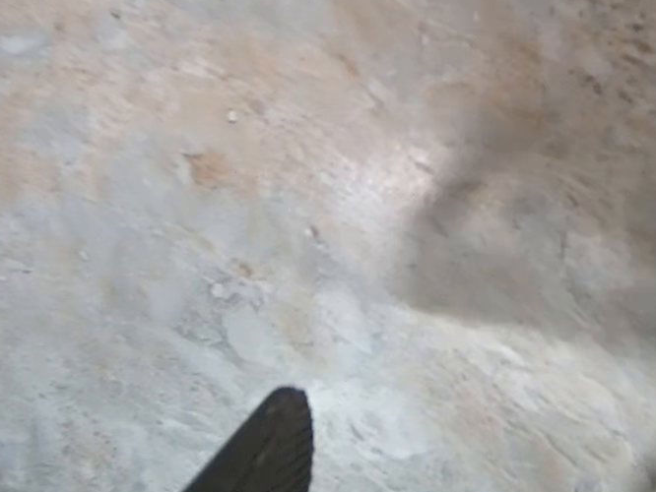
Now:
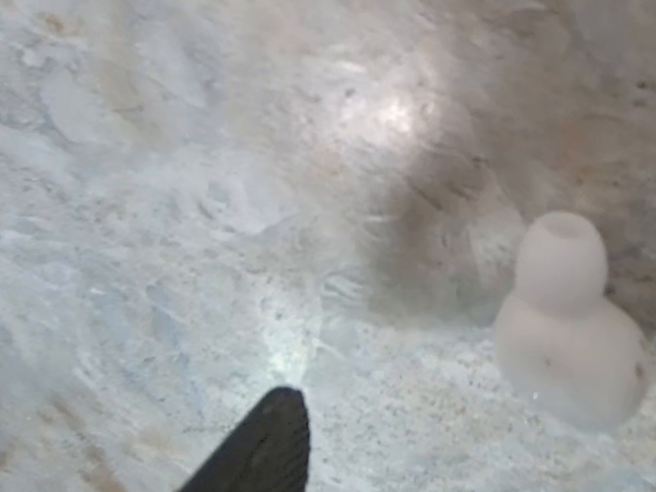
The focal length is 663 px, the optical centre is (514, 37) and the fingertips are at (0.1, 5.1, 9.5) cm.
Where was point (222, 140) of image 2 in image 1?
[383, 380]
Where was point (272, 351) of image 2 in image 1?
out of view
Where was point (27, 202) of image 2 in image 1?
[192, 399]
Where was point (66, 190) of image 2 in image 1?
[230, 396]
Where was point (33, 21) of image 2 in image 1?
[227, 264]
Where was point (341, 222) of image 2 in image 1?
[482, 462]
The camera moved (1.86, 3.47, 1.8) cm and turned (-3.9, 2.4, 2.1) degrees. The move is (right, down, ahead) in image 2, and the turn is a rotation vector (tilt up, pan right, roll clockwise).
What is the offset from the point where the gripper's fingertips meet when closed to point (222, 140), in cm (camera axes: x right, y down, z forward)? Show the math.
Same point in image 1: (383, 380)
Lens distortion: small, but non-square pixels can throw off triangulation
Depth ≈ 10.2 cm
Right of the camera = (x − centre x) × depth / focal length = (222 − 514) × 10.2 / 663 = -4.5 cm
Down from the camera = (y − centre y) × depth / focal length = (140 − 37) × 10.2 / 663 = 1.6 cm
From the fingertips = (right, down, depth) − fingertips = (-4.5, 1.6, 10.2) − (0.1, 5.1, 9.5) = (-4.6, -3.5, 0.7) cm
Would the fingertips close on that exact spot? no
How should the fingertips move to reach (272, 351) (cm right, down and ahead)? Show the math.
Same point in image 1: out of view, so can't triangulate
Depth ≈ 11.7 cm
Right of the camera ≈ -4.3 cm
Down from the camera ≈ 5.1 cm
From the fingertips = (right, down, depth) − fingertips = (-4.3, 5.1, 11.7) − (0.1, 5.1, 9.5) = (-4.4, 0.0, 2.2) cm
Would the fingertips close on that exact spot? no
